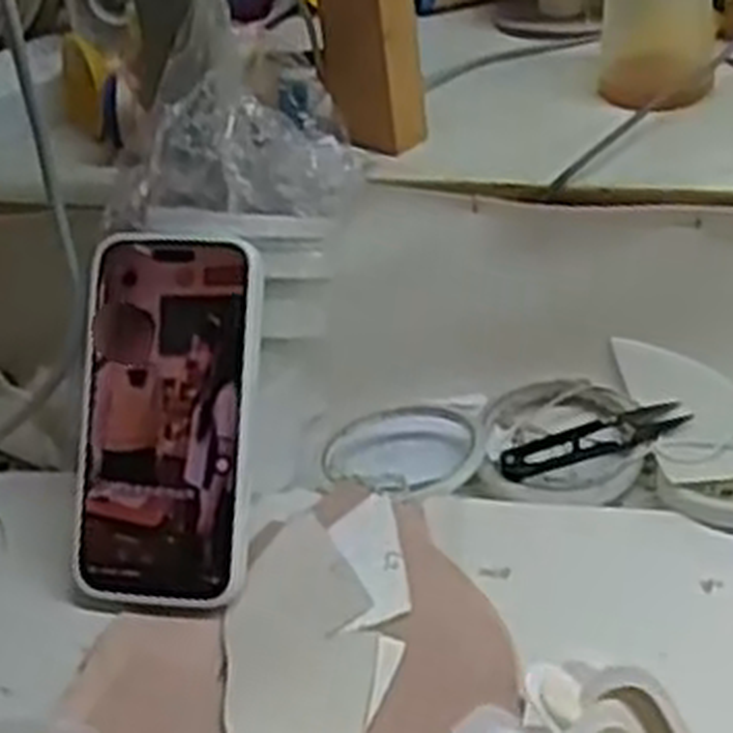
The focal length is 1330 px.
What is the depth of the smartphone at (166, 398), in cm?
60.5
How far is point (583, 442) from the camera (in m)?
0.675
